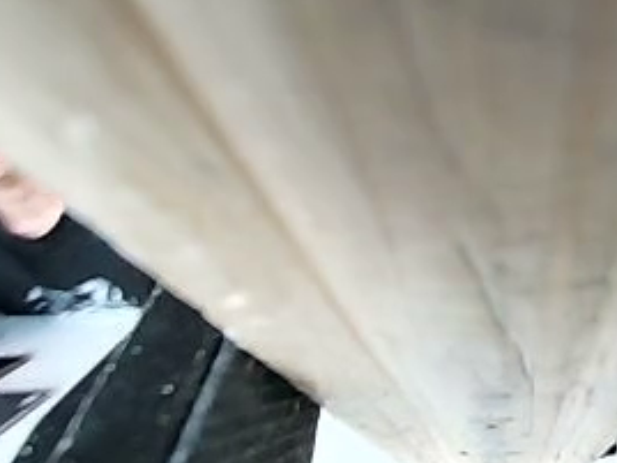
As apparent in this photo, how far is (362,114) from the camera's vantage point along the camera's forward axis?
0.046 metres

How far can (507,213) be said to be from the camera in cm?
5.1

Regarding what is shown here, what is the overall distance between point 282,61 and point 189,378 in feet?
0.108

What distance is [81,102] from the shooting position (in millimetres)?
50

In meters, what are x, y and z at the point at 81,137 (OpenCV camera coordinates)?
(-0.015, -0.007, 0.053)

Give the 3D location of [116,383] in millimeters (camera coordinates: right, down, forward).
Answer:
(-16, 13, 68)

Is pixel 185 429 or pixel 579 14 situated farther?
pixel 185 429

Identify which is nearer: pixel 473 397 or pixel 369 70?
pixel 369 70

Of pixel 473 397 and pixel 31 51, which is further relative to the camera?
pixel 473 397

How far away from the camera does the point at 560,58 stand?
0.132ft

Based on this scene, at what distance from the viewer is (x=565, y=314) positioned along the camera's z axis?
5.9cm

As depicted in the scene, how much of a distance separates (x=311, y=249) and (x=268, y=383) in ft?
0.064

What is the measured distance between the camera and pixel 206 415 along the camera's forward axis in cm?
6.4

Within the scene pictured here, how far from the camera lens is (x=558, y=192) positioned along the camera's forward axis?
0.159ft

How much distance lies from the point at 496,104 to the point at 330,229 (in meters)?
0.018

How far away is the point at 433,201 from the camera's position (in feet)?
0.168

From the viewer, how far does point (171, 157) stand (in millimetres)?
53

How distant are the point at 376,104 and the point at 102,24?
0.68 inches

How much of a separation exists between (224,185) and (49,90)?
0.013 metres

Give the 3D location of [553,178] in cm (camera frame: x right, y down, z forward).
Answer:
(1.7, -0.4, 4.8)
